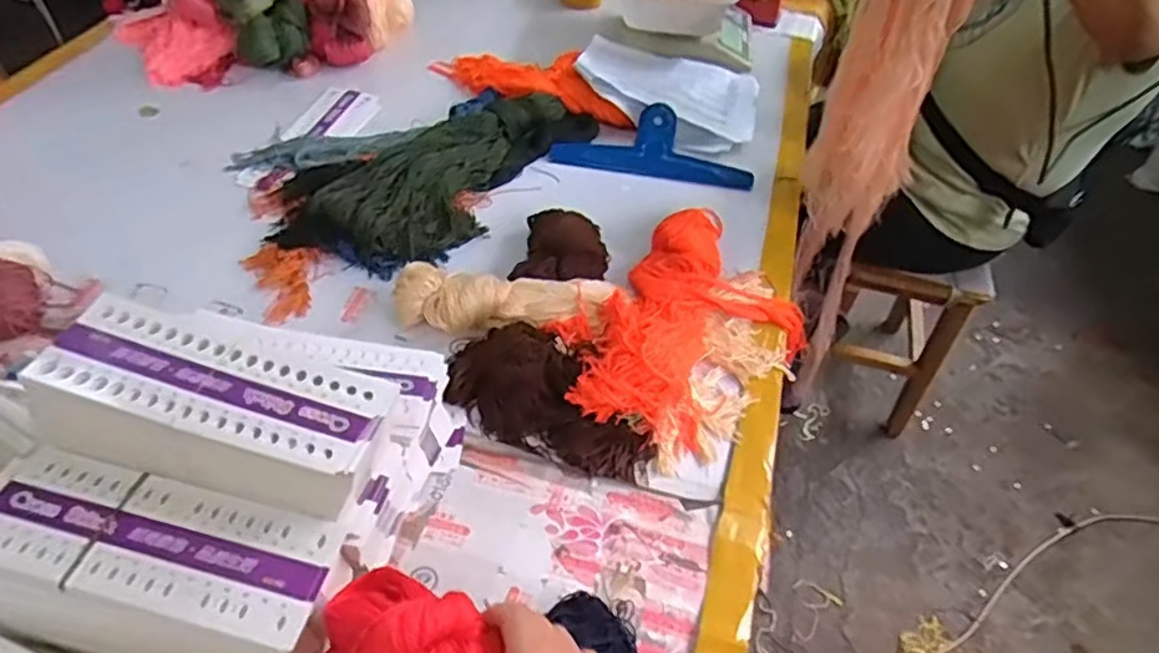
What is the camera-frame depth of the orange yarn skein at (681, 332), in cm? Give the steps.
Edge pixels: (565, 398), (720, 255)
Actual span across the view ≈ 23.3 cm
Span in pixels = √((720 − 565)² + (398 − 255)²) = 211 px
Focal length ≈ 710 px
Distance = focal length × actual span / span in pixels = 710 × 23.3 / 211 = 78.4 cm
